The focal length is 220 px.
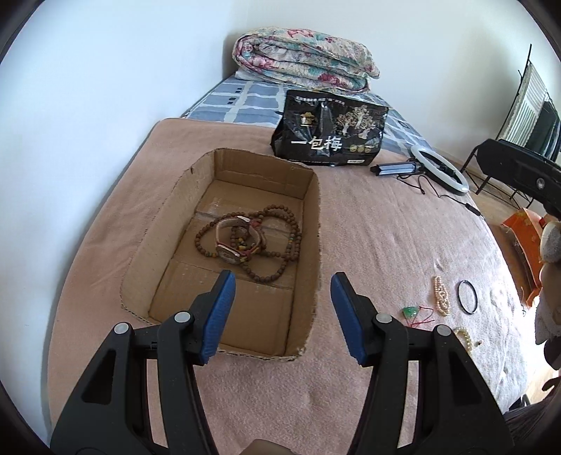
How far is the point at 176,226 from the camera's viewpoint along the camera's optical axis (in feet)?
0.819

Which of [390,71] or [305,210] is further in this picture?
[390,71]

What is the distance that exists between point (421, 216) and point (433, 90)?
169.0 cm

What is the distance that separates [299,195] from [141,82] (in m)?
0.414

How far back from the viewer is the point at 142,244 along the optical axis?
18.6cm

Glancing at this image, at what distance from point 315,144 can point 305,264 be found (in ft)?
0.828

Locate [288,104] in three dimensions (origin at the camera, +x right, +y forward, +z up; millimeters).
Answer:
(13, 336, 200)

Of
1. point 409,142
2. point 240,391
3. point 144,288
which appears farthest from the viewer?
point 409,142

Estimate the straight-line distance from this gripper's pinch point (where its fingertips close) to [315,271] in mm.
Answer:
86

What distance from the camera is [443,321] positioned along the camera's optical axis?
0.774 feet

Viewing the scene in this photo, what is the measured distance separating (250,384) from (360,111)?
47.1 cm

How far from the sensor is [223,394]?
0.158m

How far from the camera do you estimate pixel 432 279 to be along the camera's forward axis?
11.32 inches

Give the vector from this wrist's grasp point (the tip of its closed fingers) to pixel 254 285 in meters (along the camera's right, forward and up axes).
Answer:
(-0.030, 0.109, -0.040)

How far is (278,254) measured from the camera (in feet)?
0.879

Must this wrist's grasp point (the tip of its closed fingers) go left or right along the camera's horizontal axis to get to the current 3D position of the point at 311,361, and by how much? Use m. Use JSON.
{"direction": "right", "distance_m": 0.033}

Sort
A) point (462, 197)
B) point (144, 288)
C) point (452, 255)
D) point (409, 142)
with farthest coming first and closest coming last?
1. point (409, 142)
2. point (462, 197)
3. point (452, 255)
4. point (144, 288)

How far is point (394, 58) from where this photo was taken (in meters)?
1.108

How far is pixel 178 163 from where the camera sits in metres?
0.369

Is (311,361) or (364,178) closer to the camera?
(311,361)

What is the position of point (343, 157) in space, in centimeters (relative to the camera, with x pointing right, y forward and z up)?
(13.4, 43.5, 13.4)

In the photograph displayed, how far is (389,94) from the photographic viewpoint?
1.344 metres

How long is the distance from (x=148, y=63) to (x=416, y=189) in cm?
69.6

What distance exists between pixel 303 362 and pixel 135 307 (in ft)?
0.598

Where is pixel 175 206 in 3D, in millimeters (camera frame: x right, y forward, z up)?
(-130, 244, 17)

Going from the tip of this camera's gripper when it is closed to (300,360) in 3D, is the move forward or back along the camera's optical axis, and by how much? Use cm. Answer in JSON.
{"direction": "forward", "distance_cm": 6.5}

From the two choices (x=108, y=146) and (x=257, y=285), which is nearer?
(x=257, y=285)
